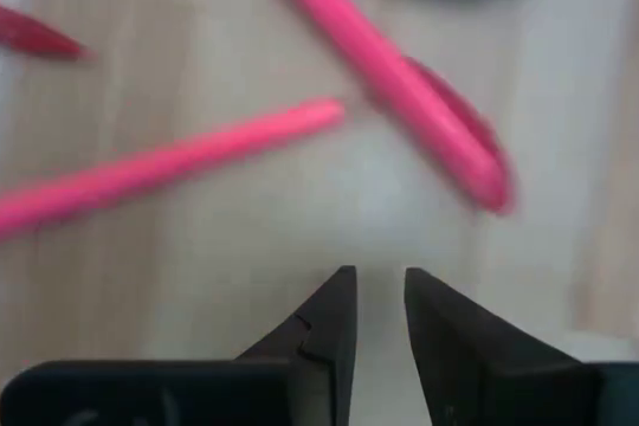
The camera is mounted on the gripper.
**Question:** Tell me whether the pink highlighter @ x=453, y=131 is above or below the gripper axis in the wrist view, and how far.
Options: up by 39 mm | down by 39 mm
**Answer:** up by 39 mm

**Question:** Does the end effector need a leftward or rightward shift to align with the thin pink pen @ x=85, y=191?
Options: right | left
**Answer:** left

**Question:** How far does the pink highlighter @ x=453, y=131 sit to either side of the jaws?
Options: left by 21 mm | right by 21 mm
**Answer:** right by 21 mm

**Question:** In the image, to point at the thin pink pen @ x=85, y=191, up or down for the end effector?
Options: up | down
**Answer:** up

